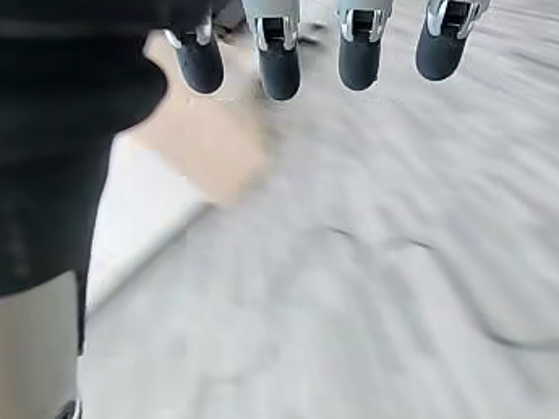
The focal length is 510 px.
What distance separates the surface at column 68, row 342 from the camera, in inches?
Roughly 3.2 in.
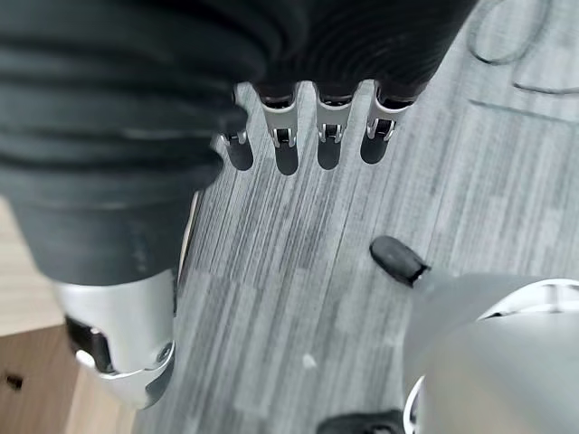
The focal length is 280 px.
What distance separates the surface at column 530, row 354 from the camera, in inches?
Roughly 6.8 in.
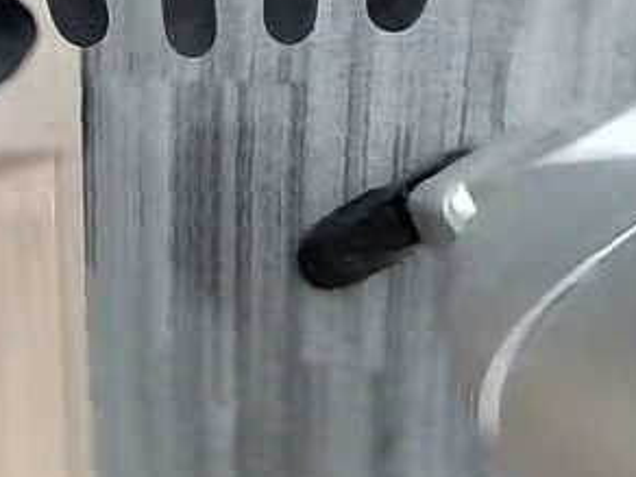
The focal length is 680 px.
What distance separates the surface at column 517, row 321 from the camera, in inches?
Roughly 10.2 in.
